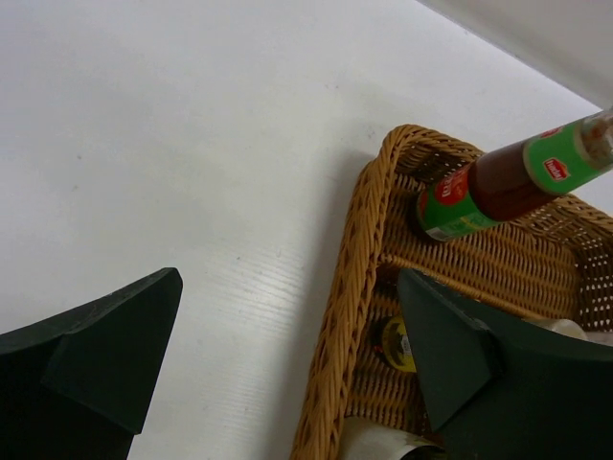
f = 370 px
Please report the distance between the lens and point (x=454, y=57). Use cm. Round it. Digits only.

44

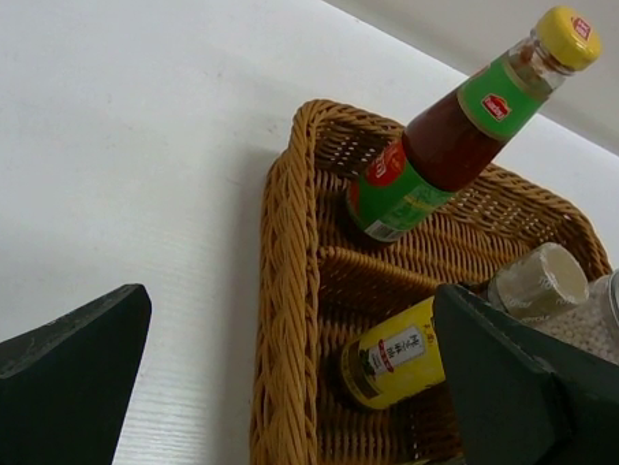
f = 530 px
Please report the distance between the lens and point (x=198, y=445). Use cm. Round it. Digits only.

27

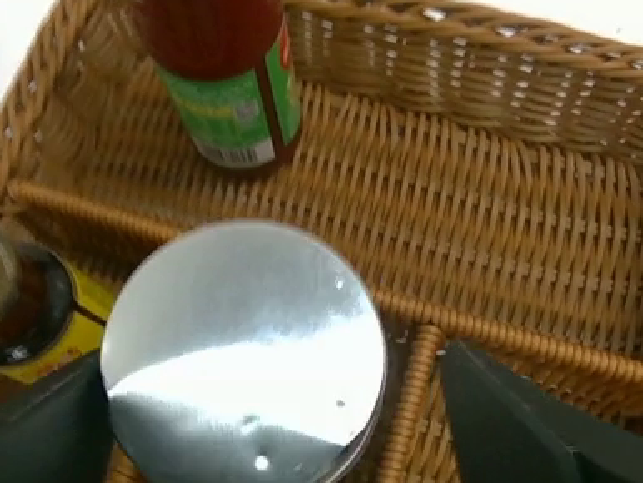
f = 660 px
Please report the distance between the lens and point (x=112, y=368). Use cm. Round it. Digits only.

13

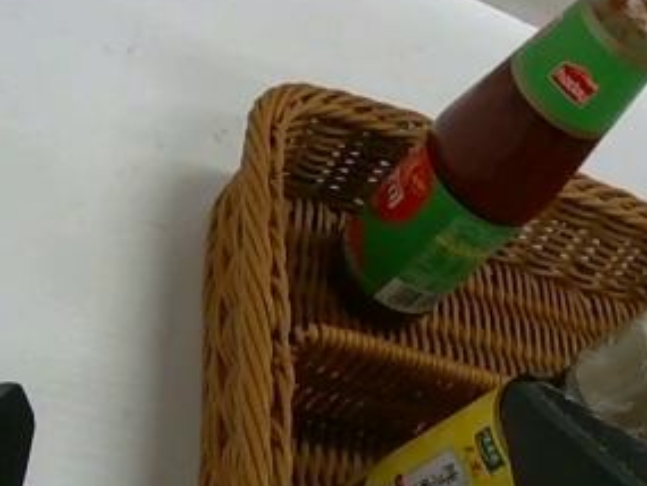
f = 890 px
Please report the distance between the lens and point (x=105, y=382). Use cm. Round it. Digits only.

31

